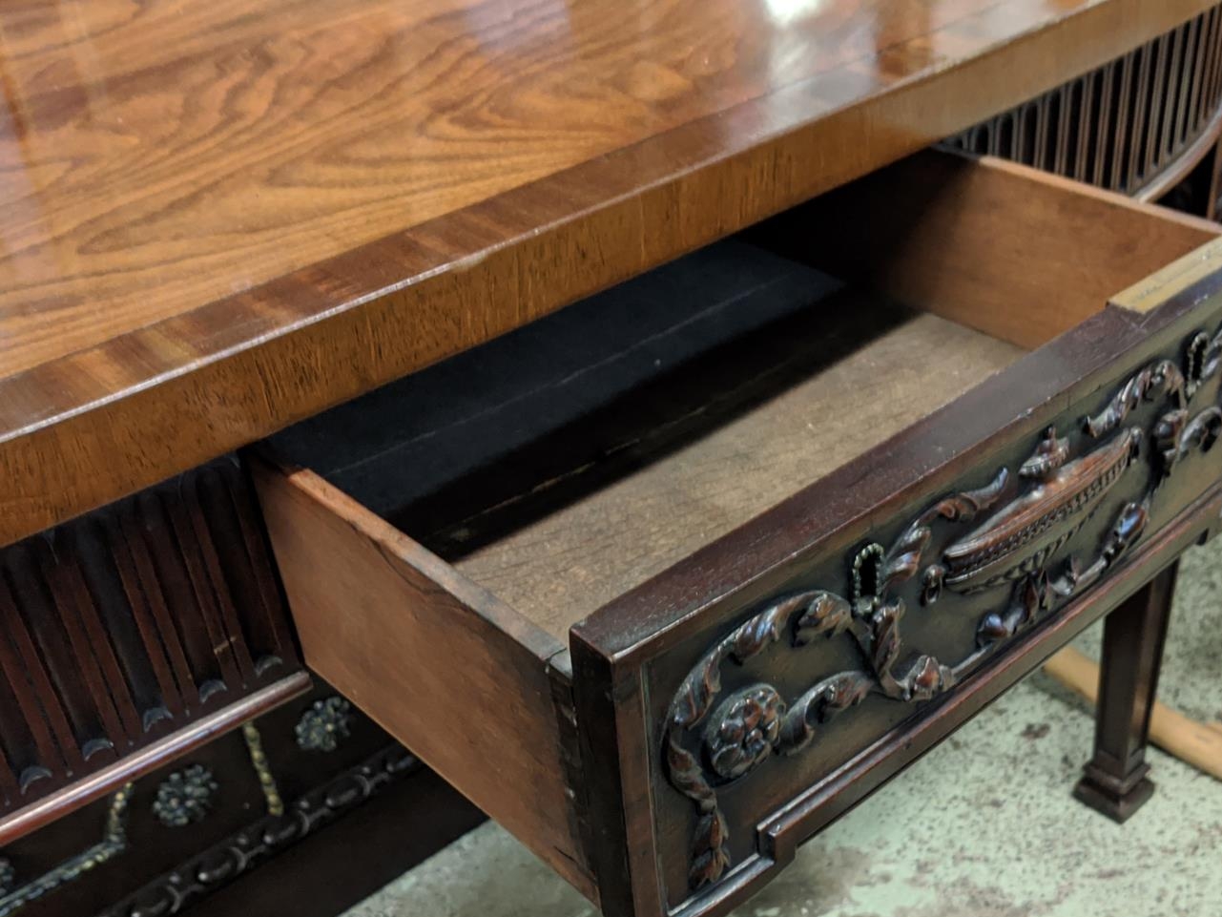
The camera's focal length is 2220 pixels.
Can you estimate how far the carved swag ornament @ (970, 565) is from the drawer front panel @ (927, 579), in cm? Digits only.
2.8
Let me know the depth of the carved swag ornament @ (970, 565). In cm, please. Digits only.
110.2
